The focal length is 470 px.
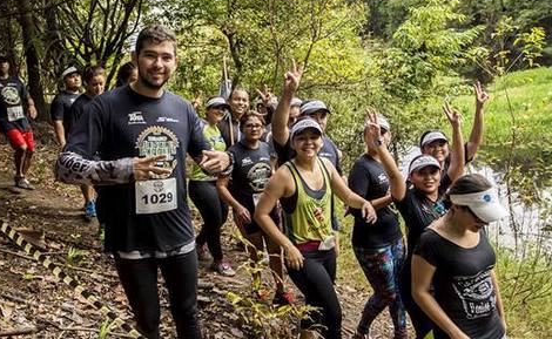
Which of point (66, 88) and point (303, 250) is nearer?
point (303, 250)

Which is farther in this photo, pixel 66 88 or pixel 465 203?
pixel 66 88

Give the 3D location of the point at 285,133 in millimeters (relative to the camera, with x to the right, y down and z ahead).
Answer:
(101, -374, 4697)

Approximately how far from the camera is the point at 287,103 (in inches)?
165

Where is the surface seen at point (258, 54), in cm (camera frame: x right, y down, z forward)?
(-43, -298, 1195)

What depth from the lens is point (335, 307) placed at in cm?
373

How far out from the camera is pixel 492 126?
72.3ft

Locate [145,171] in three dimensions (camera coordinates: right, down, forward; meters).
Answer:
(-0.71, 0.01, 2.57)

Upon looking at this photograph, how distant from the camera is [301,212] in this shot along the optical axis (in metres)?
3.74

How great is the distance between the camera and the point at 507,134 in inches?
810

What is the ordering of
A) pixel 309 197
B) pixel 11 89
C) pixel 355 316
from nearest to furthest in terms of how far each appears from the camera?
pixel 309 197, pixel 355 316, pixel 11 89

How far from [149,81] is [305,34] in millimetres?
9078

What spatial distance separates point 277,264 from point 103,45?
8882mm

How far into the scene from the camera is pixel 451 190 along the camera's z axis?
310 centimetres

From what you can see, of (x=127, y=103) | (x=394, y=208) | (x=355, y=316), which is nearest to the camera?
(x=127, y=103)

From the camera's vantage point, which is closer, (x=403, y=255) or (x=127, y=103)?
(x=127, y=103)

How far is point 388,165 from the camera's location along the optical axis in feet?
13.1

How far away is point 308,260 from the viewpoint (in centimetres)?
374

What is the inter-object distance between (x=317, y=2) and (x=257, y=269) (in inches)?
344

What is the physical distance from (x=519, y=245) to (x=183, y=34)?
8.96 m

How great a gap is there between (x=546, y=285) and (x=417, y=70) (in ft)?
23.3

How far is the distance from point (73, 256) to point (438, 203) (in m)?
3.73

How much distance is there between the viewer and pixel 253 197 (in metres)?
5.35
